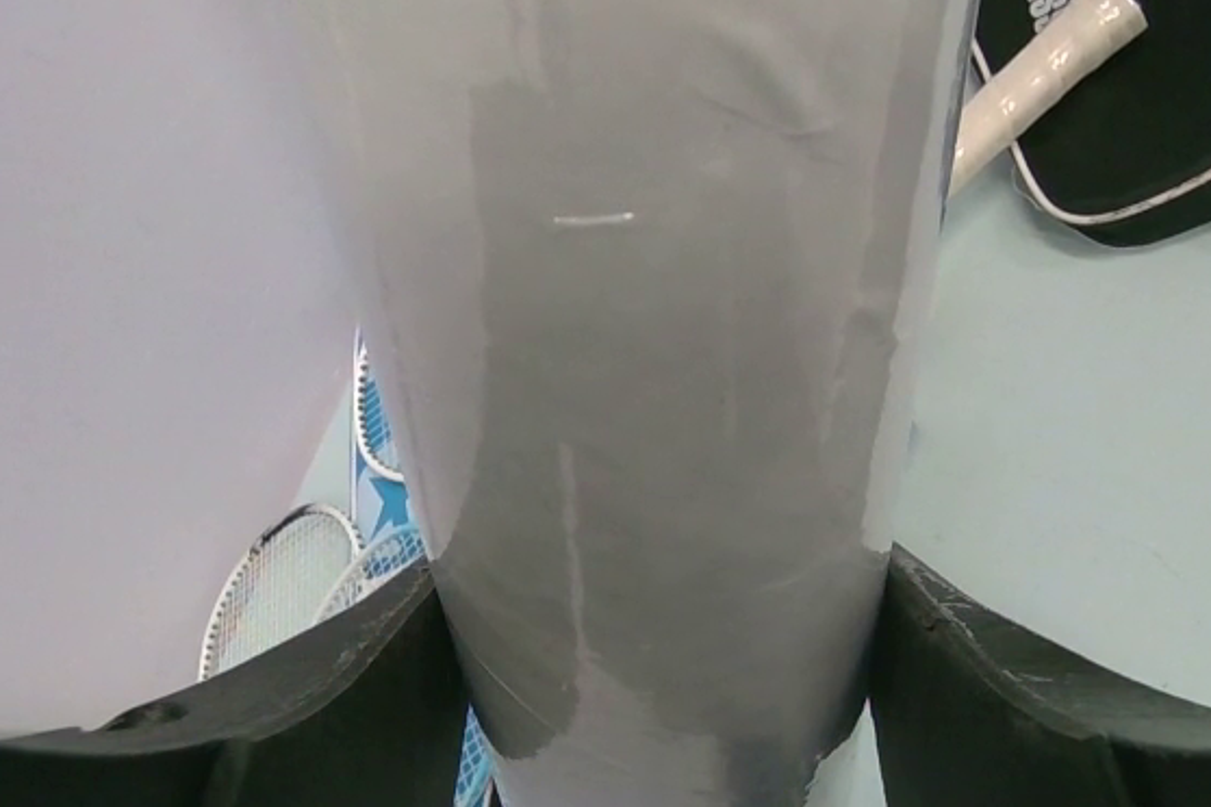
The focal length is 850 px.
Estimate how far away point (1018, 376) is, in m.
0.349
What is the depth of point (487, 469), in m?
0.088
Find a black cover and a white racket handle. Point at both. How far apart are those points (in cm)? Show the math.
Black cover: pixel (1168, 111), depth ~ 31.9 cm
White racket handle: pixel (1101, 18), depth ~ 32.9 cm
Gap in the image plane ~ 4.6 cm
Depth gap = 32.9 - 31.9 = 1.0 cm
Straight-line distance = sqrt(gap in the image plane**2 + depth gap**2) = sqrt(4.6**2 + 1.0**2) = 4.7 cm
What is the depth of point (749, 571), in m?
0.094
